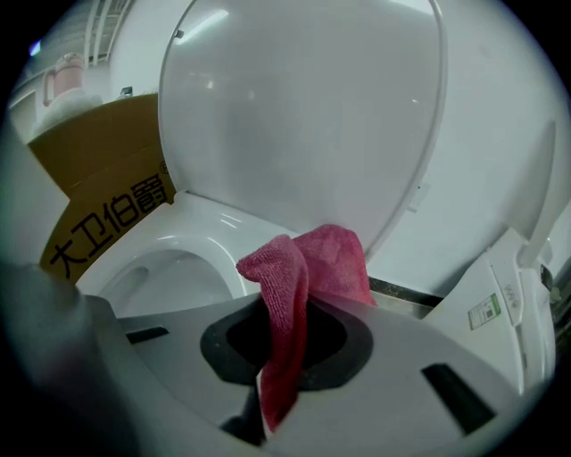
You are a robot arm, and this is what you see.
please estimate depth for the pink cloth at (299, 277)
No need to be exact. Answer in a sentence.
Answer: Looking through the camera, the pink cloth at (299, 277) is about 3 inches away.
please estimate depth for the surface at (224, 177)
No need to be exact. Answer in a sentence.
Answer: Looking through the camera, the surface at (224, 177) is about 6 inches away.
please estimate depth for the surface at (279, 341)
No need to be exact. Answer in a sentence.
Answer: Looking through the camera, the surface at (279, 341) is about 3 inches away.
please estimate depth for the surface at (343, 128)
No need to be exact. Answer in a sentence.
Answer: Looking through the camera, the surface at (343, 128) is about 3 inches away.
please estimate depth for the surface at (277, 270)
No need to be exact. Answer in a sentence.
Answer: Looking through the camera, the surface at (277, 270) is about 3 inches away.
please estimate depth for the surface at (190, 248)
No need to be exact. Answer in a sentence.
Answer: Looking through the camera, the surface at (190, 248) is about 6 inches away.
